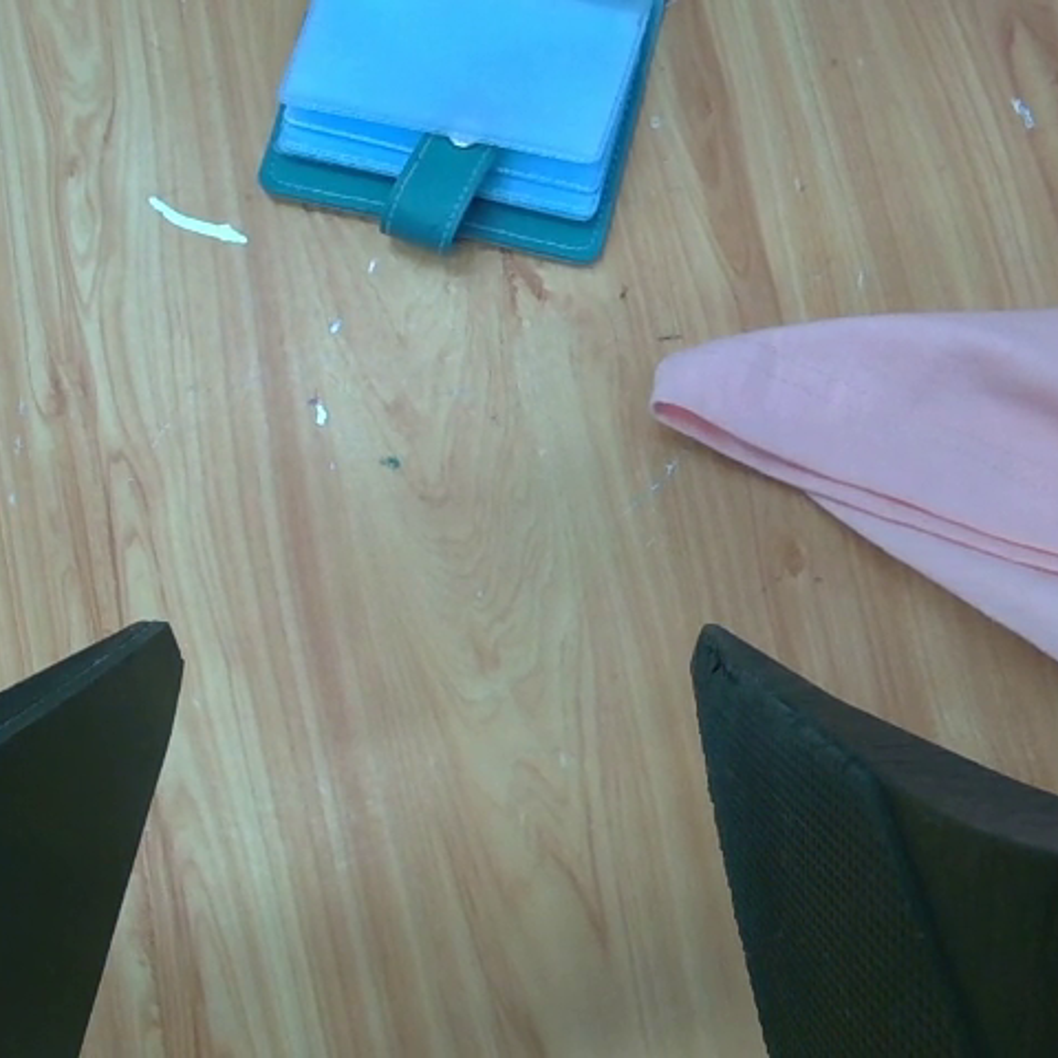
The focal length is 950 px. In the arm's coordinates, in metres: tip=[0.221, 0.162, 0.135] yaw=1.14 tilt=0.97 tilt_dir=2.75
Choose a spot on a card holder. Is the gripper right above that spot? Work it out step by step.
Card holder: at (459, 104)
Where the gripper would land: (461, 636)
Gap right in the image ≈ -0.001 m
Gap up in the image ≈ 0.147 m
Image right, in the arm's axes = (cos(yaw), sin(yaw)) = (cos(1.14), sin(1.14)) = (0.418, 0.909)
Image up, in the arm's axes = (-sin(yaw), cos(yaw)) = (-0.909, 0.418)
Move = gap right × image right + gap up × image up = -0.001 × (0.418, 0.909) + 0.147 × (-0.909, 0.418) = (-0.134, 0.061) m
Goal = tip + move = (0.221, 0.162) + (-0.134, 0.061) = (0.087, 0.223) m
Length of the move = √((-0.134)² + 0.061²) = 0.147 m
Lined up (within 0.02 m)? 0.147 ≥ 0.02, so no
